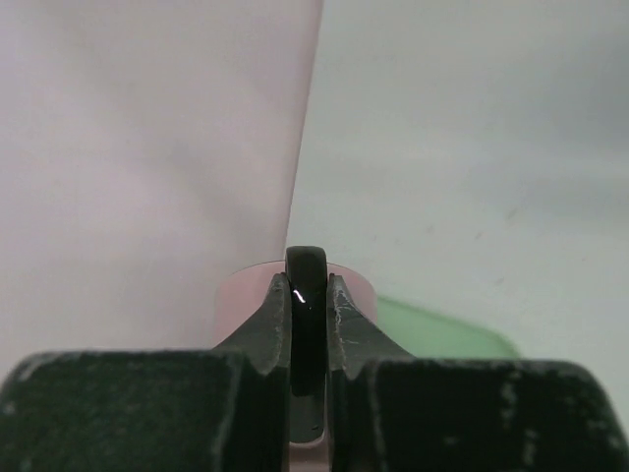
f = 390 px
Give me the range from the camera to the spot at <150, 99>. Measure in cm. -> 36.0
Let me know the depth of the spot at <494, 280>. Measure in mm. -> 362
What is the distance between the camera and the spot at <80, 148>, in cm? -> 32.1
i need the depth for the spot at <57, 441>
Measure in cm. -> 3.1
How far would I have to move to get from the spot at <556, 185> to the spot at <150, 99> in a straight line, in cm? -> 37.7
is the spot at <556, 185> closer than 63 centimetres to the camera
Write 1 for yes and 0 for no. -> 1
